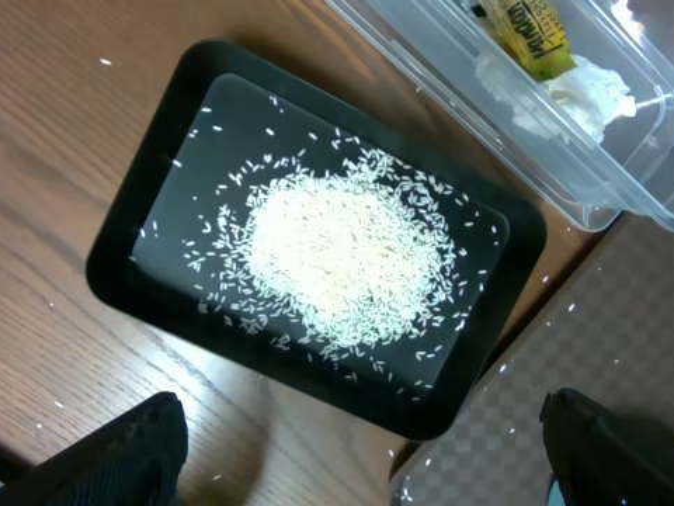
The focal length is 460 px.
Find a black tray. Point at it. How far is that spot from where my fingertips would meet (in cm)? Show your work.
Where the fingertips would meet: pixel (356, 415), depth ≈ 9.5 cm
Black tray: pixel (403, 394), depth ≈ 35.8 cm
Ahead = object depth − fingertip depth = 35.8 − 9.5 = 26.3 cm
Right of the fingertips ≈ 3.4 cm
Down from the fingertips ≈ 7.7 cm
Distance = √(ahead² + right² + down²) = √(26.3² + 3.4² + 7.7²) = 27.6 cm
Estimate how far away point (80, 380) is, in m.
0.338
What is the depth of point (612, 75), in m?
0.292
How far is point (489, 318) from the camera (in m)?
0.343
